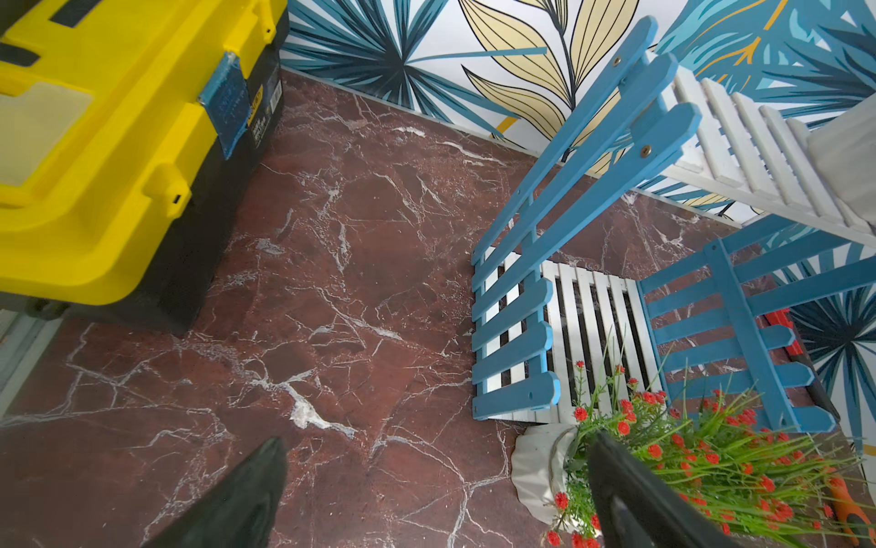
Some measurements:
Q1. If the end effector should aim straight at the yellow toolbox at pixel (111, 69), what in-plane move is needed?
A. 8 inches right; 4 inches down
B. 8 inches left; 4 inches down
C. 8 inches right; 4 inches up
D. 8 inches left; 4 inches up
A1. D. 8 inches left; 4 inches up

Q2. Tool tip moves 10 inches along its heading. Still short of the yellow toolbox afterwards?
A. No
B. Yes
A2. A. No

